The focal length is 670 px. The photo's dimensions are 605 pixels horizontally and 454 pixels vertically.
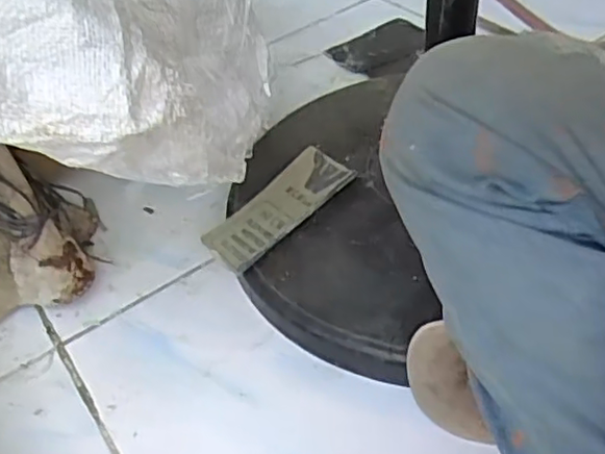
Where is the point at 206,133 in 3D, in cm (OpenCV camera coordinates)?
(-5.1, -5.0, 35.2)

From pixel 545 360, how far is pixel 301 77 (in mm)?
543

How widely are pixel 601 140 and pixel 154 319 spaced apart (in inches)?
14.93

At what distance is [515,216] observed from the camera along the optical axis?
0.358m

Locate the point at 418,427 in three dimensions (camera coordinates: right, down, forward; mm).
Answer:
(81, 141, 478)

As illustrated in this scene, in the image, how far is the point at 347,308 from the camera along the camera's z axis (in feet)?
1.693

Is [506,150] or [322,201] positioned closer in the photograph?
[506,150]

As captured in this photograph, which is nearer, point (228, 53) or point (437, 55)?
point (437, 55)

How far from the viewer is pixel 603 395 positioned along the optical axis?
34.4 centimetres

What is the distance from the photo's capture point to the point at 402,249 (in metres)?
0.531

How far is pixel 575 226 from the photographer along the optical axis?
350mm

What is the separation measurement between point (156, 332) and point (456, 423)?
10.00 inches

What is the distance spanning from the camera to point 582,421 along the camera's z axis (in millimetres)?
348

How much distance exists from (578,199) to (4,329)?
1.573 feet

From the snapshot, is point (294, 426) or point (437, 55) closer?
point (437, 55)

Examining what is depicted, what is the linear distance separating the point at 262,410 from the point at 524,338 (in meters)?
0.212

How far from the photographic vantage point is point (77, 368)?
545 mm

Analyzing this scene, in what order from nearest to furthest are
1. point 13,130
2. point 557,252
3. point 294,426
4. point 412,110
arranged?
point 13,130 < point 557,252 < point 412,110 < point 294,426

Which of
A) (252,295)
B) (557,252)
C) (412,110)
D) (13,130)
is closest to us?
(13,130)

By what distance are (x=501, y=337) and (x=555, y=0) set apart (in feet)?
2.241

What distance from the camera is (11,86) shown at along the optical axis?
29.6 centimetres

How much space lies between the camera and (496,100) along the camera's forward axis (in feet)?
1.252

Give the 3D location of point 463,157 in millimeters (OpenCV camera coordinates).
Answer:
(89, -38, 373)
